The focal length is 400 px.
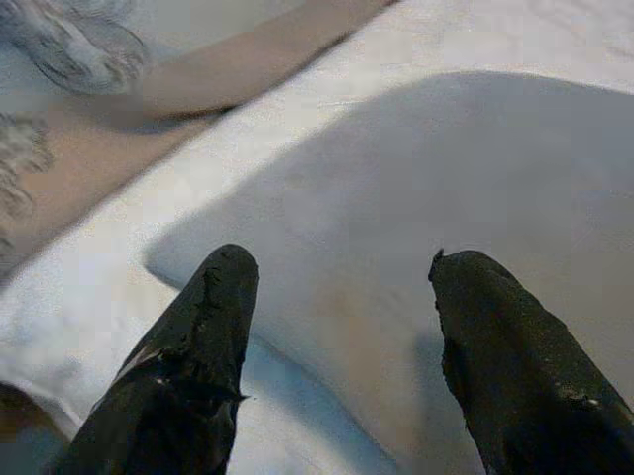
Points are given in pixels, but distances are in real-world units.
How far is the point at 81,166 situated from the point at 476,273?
36.9cm

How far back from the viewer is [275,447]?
0.214 meters

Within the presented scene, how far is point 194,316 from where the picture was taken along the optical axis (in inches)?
2.73

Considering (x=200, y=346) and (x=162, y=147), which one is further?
(x=162, y=147)

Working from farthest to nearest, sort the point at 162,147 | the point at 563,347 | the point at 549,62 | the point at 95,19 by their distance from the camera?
the point at 549,62 > the point at 162,147 > the point at 95,19 > the point at 563,347

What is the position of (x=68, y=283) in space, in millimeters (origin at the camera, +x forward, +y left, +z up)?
(303, 187, -38)

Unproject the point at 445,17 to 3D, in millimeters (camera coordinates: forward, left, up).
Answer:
(660, -212, 357)

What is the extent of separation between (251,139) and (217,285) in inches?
14.53

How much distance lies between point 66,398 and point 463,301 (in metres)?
0.268

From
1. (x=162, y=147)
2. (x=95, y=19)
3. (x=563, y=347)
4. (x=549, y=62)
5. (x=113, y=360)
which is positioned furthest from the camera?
(x=549, y=62)

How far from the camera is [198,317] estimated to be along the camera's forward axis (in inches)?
2.74

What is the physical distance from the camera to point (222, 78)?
17.91 inches

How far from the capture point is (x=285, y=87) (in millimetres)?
512

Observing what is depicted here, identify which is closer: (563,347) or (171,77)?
(563,347)

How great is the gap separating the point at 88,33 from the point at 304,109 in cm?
22.1

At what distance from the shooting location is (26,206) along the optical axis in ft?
1.047

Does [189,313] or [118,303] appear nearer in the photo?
[189,313]

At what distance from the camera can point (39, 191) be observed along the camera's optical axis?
12.88 inches

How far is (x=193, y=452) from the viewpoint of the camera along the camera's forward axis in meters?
0.063

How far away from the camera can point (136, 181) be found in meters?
0.387

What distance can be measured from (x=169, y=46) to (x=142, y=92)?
0.056 m

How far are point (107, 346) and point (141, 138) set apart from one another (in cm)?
22.6

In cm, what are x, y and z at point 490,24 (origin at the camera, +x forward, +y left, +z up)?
(62.5, -27.1, 32.7)
